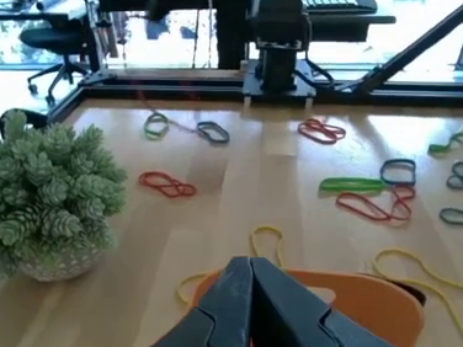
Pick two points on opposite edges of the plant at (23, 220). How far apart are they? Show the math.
Physical size: about 11.7 cm
Endpoints: (14, 272), (40, 131)
Size in the image = sqrt((40 - 14)^2 + (272 - 131)^2) = 143 px
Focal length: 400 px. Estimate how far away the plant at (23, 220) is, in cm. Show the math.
Depth = focal length * physical size / size in the image = 400 * 11.7 / 143 = 32.7 cm
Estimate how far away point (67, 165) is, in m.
0.33
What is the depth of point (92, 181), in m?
0.32
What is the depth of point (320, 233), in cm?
42.3
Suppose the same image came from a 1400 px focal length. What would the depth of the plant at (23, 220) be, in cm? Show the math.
Depth = focal length * physical size / size in the image = 1400 * 11.7 / 143 = 114.5 cm
